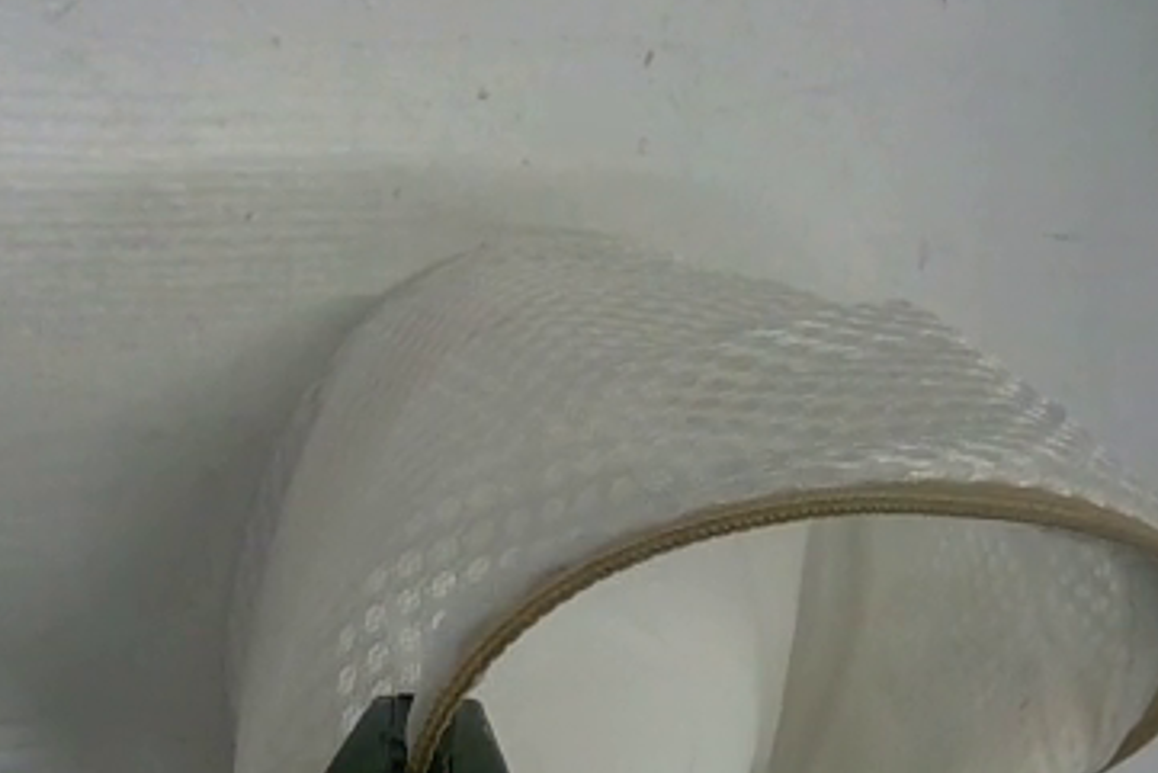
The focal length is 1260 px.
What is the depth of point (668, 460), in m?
0.144
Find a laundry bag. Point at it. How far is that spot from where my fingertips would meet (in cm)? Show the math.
Where the fingertips would meet: pixel (445, 717), depth ~ 14.8 cm
Laundry bag: pixel (797, 598), depth ~ 27.1 cm
Forward = object depth - fingertip depth = 27.1 - 14.8 = 12.3 cm
Right of the fingertips ~ 6.9 cm
Down from the fingertips ~ -0.5 cm
Straight-line distance = sqrt(forward**2 + right**2 + down**2) = sqrt(12.3**2 + 6.9**2 + (-0.5)**2) = 14.1 cm
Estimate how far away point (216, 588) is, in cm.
23.0
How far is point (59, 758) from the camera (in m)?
0.217
